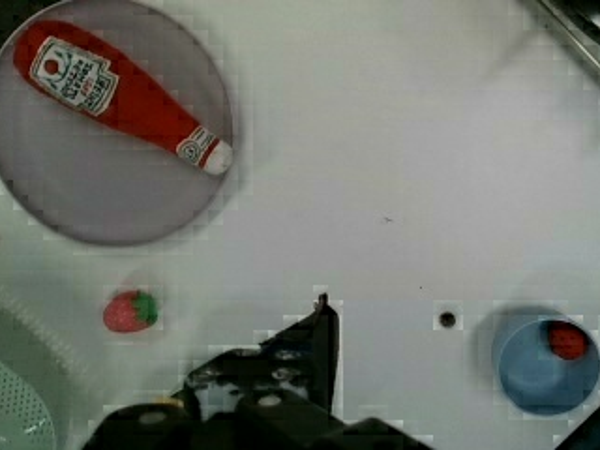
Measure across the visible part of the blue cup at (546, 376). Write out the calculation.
Real size ≈ 10.2 cm
Opposite edges: (546, 310), (546, 415)
Size in pixels = 415 − 310 = 105 px
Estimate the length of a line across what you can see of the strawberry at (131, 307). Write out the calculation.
Real size ≈ 4.0 cm
Opposite edges: (131, 291), (131, 332)
Size in pixels = 332 − 291 = 41 px
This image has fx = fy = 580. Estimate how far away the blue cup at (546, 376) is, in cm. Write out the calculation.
Depth = focal length × real size / size in pixels = 580 × 10.2 / 105 = 56.3 cm
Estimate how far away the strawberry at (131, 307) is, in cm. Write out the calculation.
Depth = focal length × real size / size in pixels = 580 × 4.0 / 41 = 56.6 cm
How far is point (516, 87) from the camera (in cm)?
60.5
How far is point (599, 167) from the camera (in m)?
0.602
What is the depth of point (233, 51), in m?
0.572
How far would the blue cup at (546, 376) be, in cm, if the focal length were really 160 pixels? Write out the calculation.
Depth = focal length × real size / size in pixels = 160 × 10.2 / 105 = 15.5 cm
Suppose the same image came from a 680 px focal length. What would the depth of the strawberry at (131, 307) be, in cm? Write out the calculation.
Depth = focal length × real size / size in pixels = 680 × 4.0 / 41 = 66.3 cm
